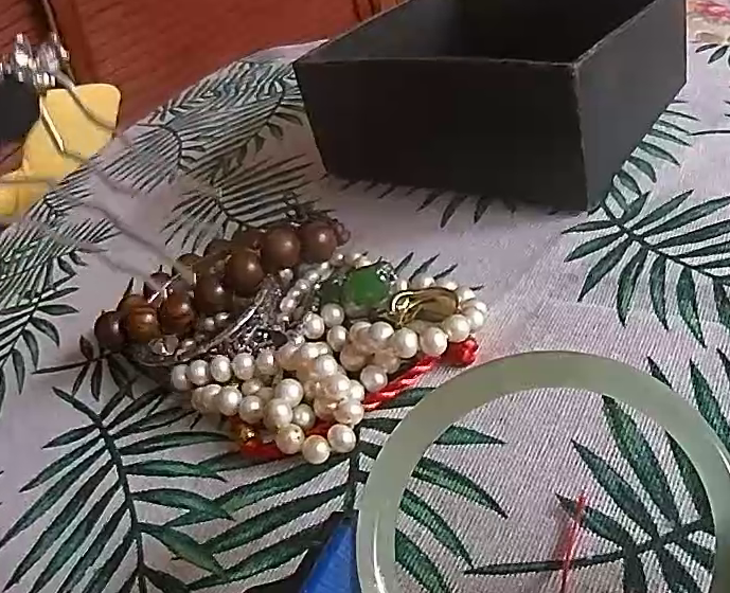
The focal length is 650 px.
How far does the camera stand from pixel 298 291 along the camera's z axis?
0.673 ft

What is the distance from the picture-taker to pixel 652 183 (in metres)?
0.22

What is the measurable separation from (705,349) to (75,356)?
0.23 m

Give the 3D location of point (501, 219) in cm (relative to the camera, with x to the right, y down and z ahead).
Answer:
(4.8, -2.8, 23.1)

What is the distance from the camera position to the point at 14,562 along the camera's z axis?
7.01 inches

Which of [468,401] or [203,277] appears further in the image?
[203,277]

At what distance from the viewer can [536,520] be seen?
0.447ft

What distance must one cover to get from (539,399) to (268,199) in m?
0.18

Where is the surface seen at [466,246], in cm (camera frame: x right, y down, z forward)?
(3.5, -1.7, 22.4)

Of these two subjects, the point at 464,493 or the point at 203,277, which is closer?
the point at 464,493

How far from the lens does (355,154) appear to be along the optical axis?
0.27m

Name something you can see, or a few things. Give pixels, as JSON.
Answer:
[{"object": "jade bangle", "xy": [561, 547]}]

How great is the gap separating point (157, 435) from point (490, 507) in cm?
11.2

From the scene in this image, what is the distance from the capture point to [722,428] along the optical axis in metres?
0.14

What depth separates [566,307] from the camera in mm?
186

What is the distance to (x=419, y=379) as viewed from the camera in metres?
0.18

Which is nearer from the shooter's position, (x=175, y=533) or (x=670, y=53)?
(x=175, y=533)

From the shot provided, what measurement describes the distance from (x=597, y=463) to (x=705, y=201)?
0.383 ft
